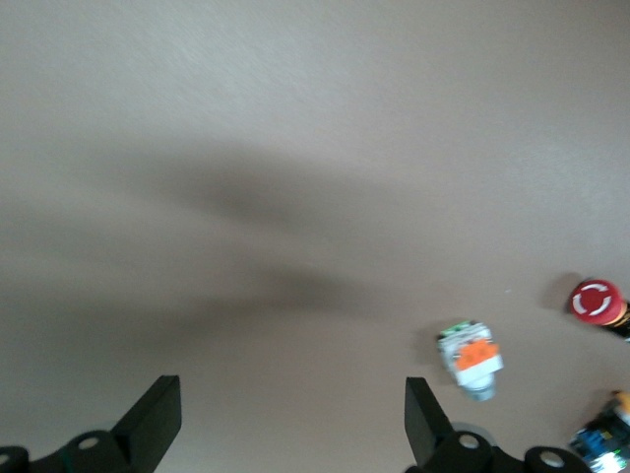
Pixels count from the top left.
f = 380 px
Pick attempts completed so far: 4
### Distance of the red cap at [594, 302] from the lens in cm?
31.0

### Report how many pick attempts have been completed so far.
4 pick attempts

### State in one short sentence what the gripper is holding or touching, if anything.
The gripper isn't holding or touching anything.

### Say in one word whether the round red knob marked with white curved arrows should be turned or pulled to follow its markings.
Turned

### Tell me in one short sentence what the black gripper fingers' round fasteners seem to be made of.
They seem to be made of metal.

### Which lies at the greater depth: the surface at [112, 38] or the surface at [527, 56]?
surface at [527, 56]

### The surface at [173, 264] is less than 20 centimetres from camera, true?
No.

